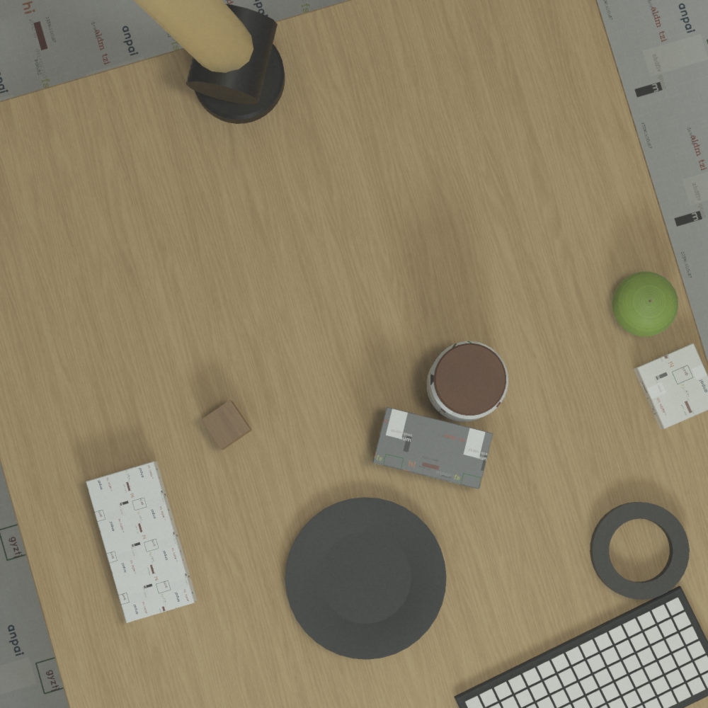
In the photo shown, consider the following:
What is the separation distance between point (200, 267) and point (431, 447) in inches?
14.17

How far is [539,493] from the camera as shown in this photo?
2182 millimetres

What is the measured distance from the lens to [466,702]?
2.149 m

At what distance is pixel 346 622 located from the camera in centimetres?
216.7

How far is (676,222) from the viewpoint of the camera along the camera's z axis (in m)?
3.147

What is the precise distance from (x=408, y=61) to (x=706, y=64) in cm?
110.6

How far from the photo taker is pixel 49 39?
3172 mm

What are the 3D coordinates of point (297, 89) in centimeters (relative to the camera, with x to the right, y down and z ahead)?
(-7.0, -32.3, 221.5)

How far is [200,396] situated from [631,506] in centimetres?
53.3

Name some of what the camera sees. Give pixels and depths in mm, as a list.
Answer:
- plate [365,578]: 2172 mm
- box [141,541]: 2141 mm

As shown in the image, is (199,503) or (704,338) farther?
(704,338)

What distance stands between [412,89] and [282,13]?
1016mm

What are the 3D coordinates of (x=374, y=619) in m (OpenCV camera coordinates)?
(0.024, 0.318, 2.169)

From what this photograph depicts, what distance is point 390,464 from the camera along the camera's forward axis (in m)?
2.114

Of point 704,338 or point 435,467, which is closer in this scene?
point 435,467

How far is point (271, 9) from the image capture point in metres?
3.174

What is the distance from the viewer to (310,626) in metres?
2.158
